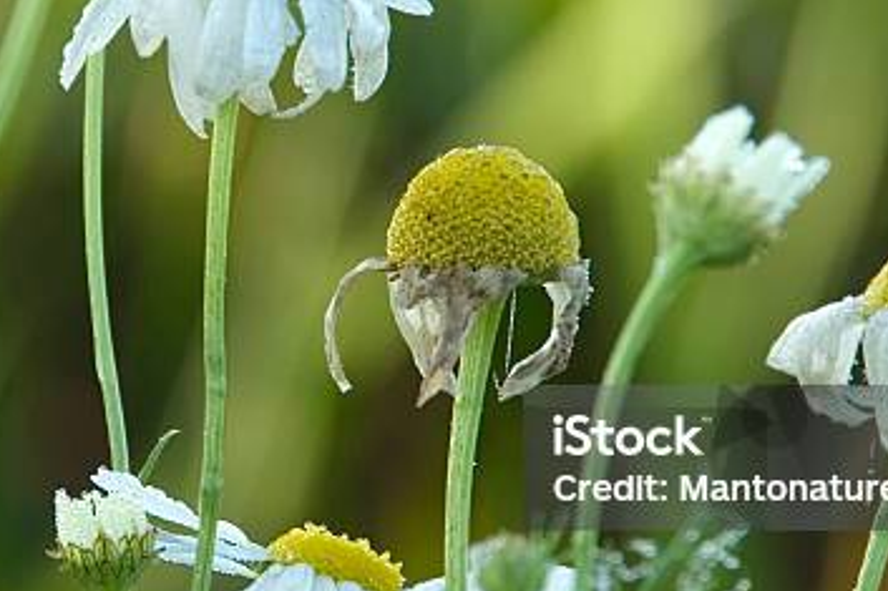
Q: What's the span of the yellow disc floret at (x=484, y=215) along its longest direction in inches? Reply in plain English.
A: The real-world length of the yellow disc floret at (x=484, y=215) comes to approximately 0.4 inches.
Q: What depth would a depth sensor at the camera report for the yellow disc floret at (x=484, y=215) in inches? Reply in plain English.
A: The photo places the yellow disc floret at (x=484, y=215) at a depth of 9.0 inches.
